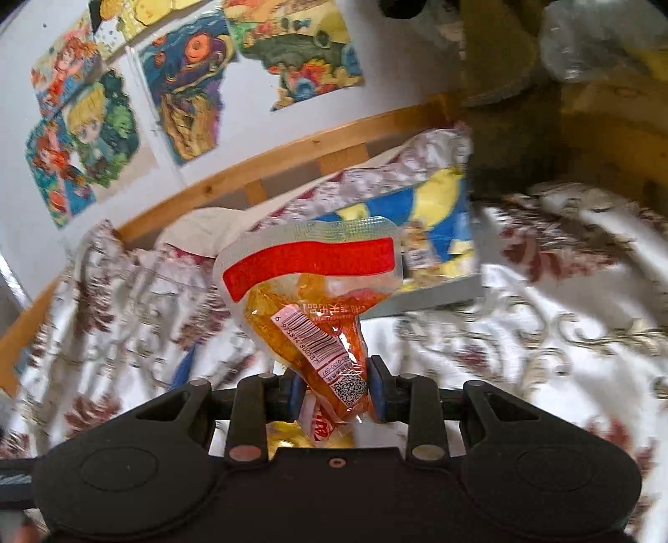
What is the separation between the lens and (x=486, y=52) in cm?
25.4

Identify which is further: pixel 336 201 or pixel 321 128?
pixel 321 128

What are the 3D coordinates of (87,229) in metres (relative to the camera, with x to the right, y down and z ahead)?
(-0.817, -0.191, 0.763)

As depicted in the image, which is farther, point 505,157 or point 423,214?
point 423,214

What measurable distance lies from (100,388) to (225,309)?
0.963ft

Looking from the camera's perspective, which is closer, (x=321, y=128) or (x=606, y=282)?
(x=606, y=282)

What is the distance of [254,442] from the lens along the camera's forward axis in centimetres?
6.0

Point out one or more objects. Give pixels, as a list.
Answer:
- red band (313, 258)

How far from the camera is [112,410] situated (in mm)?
351

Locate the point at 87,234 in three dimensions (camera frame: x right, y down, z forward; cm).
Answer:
(-67.2, -14.5, 62.8)

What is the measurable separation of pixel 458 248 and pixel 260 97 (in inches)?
23.69

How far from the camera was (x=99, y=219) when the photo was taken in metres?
0.75

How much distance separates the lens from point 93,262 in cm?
58.5

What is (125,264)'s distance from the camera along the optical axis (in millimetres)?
631

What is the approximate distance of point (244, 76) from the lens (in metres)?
0.61

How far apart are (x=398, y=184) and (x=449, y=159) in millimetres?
121

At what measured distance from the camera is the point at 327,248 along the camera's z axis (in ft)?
0.34

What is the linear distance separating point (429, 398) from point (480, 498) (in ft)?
0.14
